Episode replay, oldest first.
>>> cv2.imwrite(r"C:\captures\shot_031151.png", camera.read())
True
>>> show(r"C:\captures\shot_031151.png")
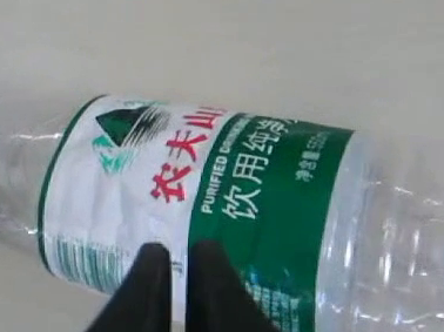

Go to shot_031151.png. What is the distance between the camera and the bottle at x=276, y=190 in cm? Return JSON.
{"estimate_cm": 15.4}
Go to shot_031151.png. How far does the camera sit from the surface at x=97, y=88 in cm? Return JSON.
{"estimate_cm": 25.2}
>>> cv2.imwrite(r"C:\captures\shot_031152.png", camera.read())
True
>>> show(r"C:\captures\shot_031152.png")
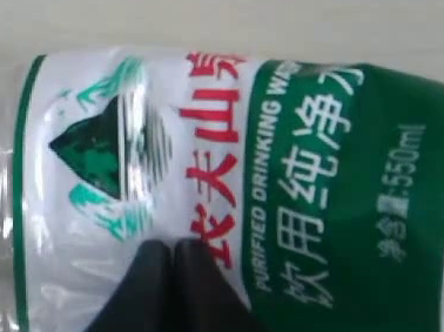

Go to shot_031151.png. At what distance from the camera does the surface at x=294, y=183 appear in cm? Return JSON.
{"estimate_cm": 15.3}
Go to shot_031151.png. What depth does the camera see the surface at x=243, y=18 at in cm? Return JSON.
{"estimate_cm": 23.1}
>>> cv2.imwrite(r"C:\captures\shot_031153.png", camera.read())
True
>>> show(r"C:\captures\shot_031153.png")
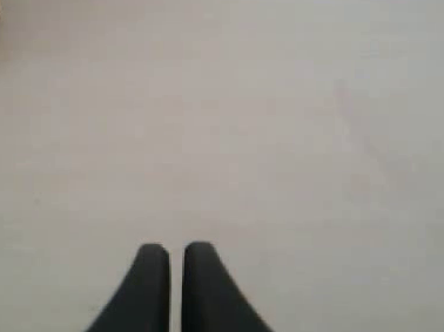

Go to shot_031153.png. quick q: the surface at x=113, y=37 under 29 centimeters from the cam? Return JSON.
{"estimate": false}
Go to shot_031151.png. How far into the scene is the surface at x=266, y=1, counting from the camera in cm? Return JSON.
{"estimate_cm": 22.8}
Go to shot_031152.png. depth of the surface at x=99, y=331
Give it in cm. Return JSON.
{"estimate_cm": 8.2}
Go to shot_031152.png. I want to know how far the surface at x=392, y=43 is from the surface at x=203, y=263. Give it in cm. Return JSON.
{"estimate_cm": 6.2}
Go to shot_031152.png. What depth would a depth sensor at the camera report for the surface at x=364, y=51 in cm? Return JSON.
{"estimate_cm": 12.6}
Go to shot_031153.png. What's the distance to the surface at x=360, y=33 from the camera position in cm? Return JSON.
{"estimate_cm": 57.4}
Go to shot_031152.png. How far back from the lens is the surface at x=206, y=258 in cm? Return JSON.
{"estimate_cm": 10.7}
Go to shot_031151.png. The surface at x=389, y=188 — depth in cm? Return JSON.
{"estimate_cm": 20.6}
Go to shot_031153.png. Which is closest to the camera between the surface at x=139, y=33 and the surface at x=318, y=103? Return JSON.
{"estimate": "surface at x=318, y=103"}
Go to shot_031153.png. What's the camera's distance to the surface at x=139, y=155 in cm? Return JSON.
{"estimate_cm": 41.9}
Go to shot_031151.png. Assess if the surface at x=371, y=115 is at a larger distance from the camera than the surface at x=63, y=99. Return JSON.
{"estimate": false}
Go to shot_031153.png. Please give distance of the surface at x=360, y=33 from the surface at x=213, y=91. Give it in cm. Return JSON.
{"estimate_cm": 18.1}
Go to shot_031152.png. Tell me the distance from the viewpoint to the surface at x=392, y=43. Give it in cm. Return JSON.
{"estimate_cm": 12.5}
